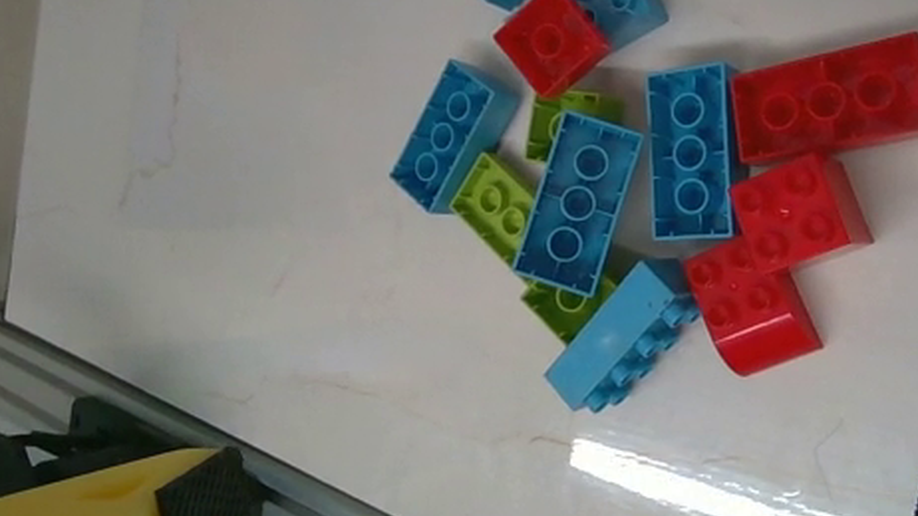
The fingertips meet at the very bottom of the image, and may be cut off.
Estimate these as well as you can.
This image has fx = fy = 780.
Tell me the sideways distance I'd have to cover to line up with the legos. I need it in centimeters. right 0.6
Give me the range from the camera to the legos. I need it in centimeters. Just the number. 29.5
